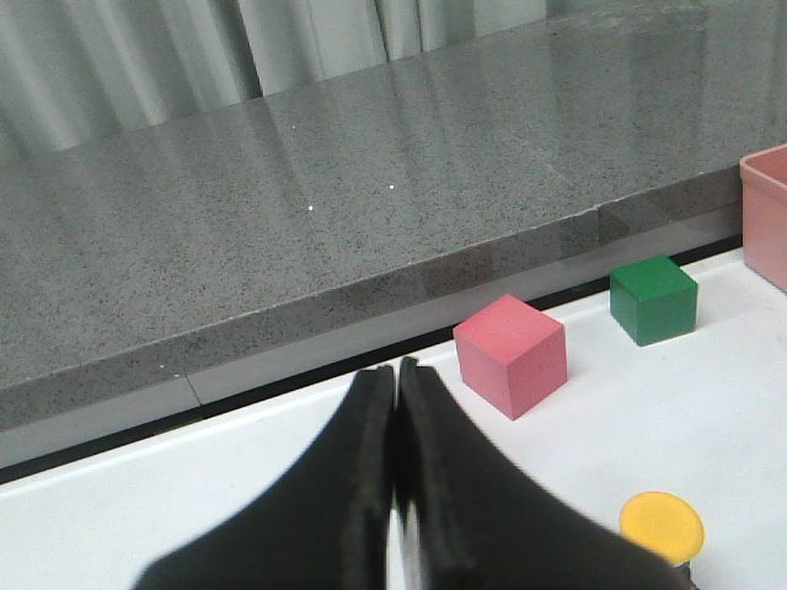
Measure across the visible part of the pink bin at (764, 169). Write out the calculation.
True span ≈ 10.4 cm
Opposite edges: (763, 151), (763, 275)
Apparent span = 275 - 151 = 124 px
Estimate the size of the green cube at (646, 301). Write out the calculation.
True span ≈ 6.9 cm
Opposite edges: (612, 311), (697, 287)
Apparent span = √((697 - 612)² + (311 - 287)²) = 88 px
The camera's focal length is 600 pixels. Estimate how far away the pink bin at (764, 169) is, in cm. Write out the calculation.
Depth = focal length × true span / apparent span = 600 × 10.4 / 124 = 50.3 cm
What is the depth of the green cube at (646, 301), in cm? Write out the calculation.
Depth = focal length × true span / apparent span = 600 × 6.9 / 88 = 47.0 cm
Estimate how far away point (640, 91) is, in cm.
66.8
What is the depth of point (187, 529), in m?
0.437
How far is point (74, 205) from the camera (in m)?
0.727
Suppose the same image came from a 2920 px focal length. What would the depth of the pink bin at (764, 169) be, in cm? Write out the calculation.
Depth = focal length × true span / apparent span = 2920 × 10.4 / 124 = 244.9 cm
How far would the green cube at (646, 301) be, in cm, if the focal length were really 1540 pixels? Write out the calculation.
Depth = focal length × true span / apparent span = 1540 × 6.9 / 88 = 120.8 cm
